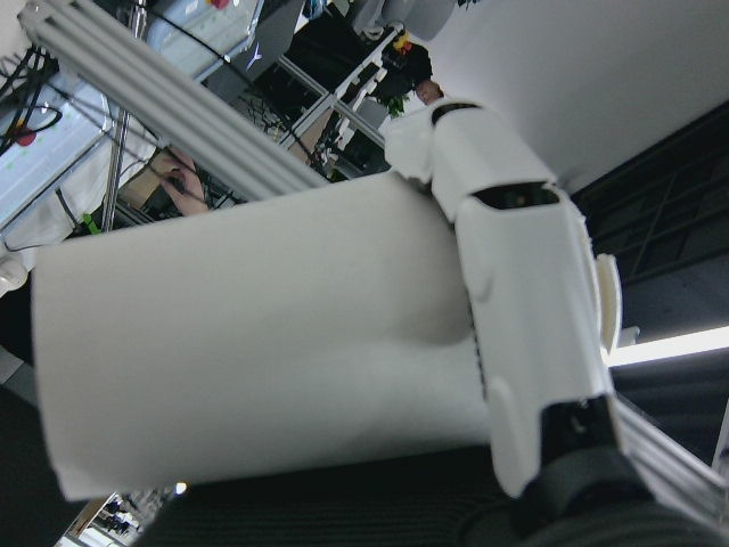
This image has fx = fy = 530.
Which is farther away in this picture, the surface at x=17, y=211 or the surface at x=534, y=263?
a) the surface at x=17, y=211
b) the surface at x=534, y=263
a
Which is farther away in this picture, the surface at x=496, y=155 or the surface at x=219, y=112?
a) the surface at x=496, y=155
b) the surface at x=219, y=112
b
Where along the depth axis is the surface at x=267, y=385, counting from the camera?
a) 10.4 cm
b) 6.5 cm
a
